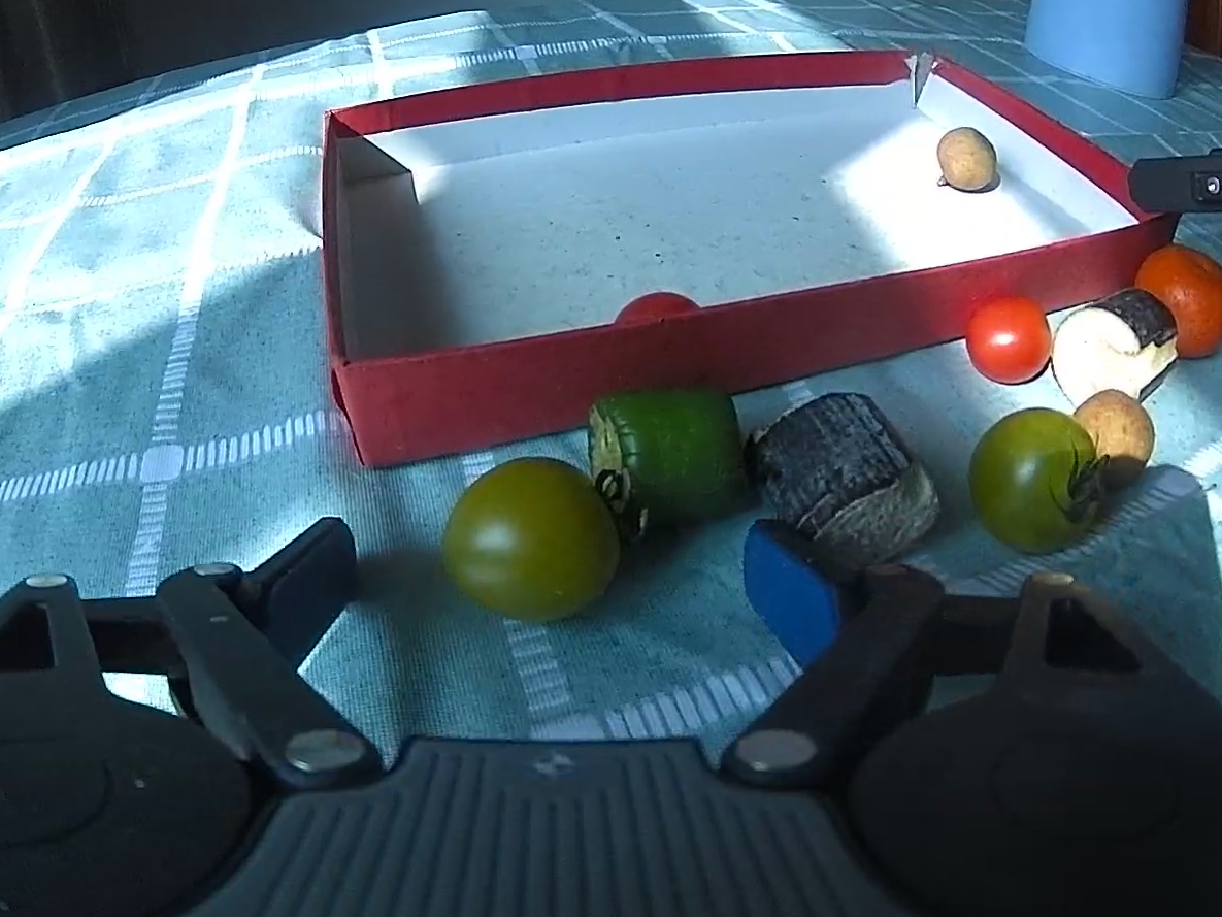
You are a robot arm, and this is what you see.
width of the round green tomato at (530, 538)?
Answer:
about 1.3 inches
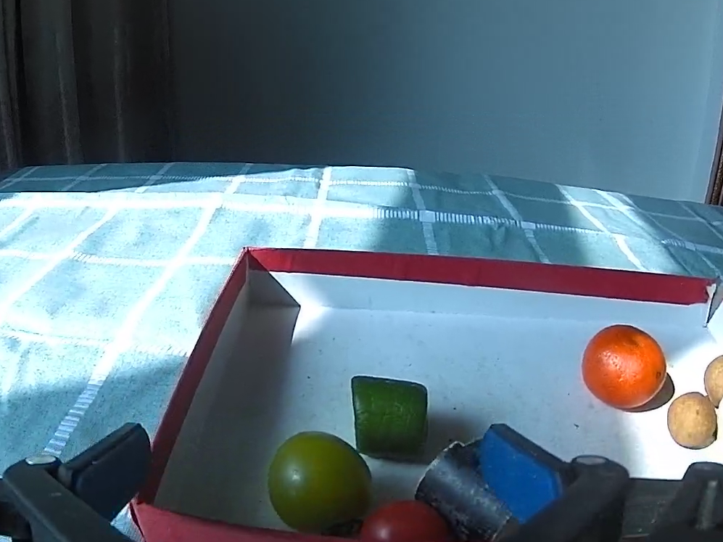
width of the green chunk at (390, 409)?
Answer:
about 1.1 inches
